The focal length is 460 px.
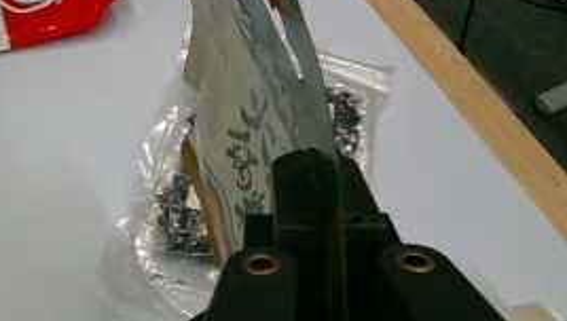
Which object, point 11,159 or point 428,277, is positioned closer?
point 428,277

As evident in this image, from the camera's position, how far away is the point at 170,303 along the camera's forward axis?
1.022 ft

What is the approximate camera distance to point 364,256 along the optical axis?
0.255ft

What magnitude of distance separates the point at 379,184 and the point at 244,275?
0.333 m

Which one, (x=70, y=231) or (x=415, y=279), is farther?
(x=70, y=231)

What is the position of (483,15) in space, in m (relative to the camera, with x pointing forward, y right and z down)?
(1.556, 0.673, -0.489)

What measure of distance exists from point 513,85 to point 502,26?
248 mm

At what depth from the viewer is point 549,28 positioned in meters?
1.598

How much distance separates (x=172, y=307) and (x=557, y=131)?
4.612 feet

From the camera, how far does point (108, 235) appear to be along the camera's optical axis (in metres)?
0.324

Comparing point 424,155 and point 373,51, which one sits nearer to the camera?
point 424,155

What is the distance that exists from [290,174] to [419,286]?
37 millimetres

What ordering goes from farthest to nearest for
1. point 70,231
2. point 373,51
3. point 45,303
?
point 373,51 → point 70,231 → point 45,303

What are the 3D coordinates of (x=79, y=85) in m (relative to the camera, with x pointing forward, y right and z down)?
(0.374, -0.168, -0.062)

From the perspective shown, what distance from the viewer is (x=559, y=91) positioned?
1.416m

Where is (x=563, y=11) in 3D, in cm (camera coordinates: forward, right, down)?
(165.4, 100.3, -53.4)

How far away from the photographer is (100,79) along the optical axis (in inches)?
14.96

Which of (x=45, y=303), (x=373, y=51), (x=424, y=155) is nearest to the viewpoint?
(x=45, y=303)

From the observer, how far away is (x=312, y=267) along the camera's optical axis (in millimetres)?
78

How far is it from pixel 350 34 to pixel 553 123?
1192 mm

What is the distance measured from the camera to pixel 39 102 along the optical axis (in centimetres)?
35.9

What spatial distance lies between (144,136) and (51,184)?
0.077 meters

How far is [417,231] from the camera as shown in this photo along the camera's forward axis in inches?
14.79
